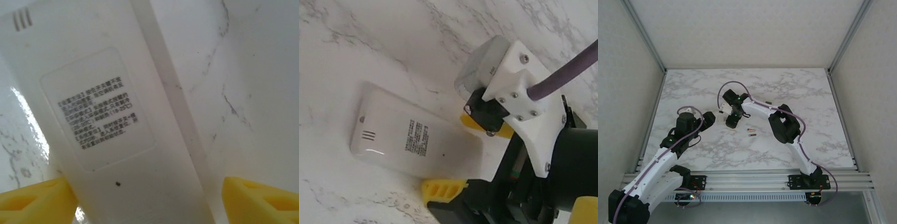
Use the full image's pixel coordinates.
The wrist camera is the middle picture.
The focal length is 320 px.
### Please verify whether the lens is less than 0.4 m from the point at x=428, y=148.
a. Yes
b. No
a.

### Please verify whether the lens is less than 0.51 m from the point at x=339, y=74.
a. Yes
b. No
a.

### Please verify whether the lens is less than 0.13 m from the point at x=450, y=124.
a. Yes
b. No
b.

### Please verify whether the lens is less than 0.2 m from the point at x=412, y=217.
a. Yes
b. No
b.

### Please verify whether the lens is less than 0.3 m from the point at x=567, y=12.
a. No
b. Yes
a.

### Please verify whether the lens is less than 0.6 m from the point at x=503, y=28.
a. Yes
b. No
a.

